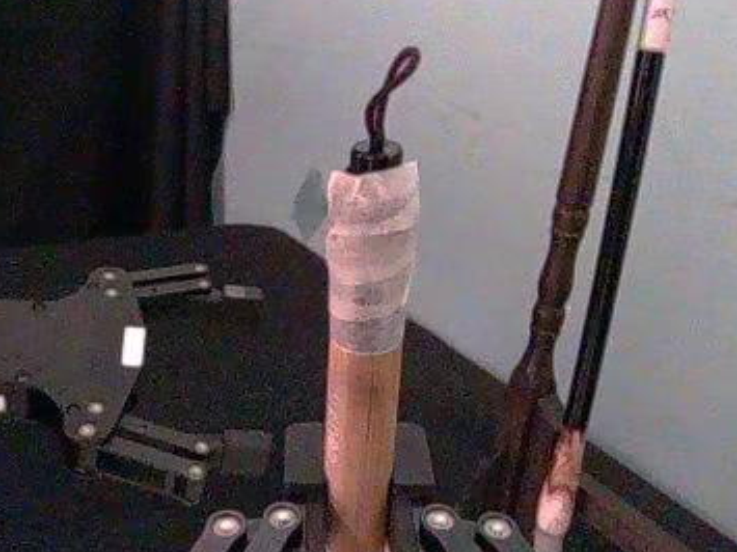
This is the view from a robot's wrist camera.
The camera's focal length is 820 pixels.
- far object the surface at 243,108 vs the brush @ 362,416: the surface at 243,108
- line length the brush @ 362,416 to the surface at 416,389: 0.50 m
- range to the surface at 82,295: 0.33 m
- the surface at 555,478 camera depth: 0.31 m
